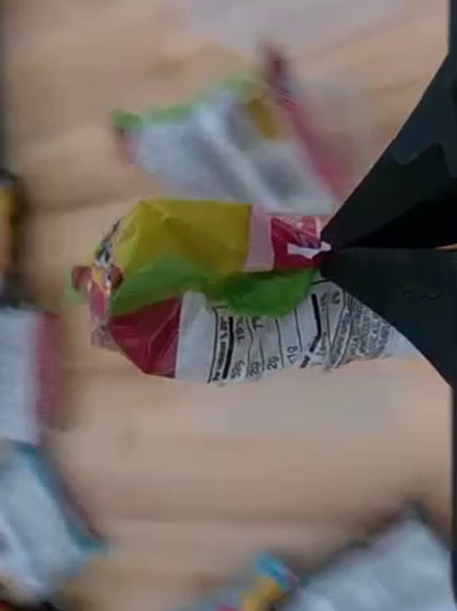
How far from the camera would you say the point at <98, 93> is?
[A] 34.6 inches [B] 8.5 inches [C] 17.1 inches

C

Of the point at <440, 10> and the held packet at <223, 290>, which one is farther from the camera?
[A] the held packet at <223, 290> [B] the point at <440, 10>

B

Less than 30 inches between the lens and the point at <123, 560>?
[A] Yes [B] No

A

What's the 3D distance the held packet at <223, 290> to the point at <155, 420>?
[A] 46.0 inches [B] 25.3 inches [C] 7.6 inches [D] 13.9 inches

D

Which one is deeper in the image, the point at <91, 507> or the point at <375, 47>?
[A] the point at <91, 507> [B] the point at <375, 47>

A

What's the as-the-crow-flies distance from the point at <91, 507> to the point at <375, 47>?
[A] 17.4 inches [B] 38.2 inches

A

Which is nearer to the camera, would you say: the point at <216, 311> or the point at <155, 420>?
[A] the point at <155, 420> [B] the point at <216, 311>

B

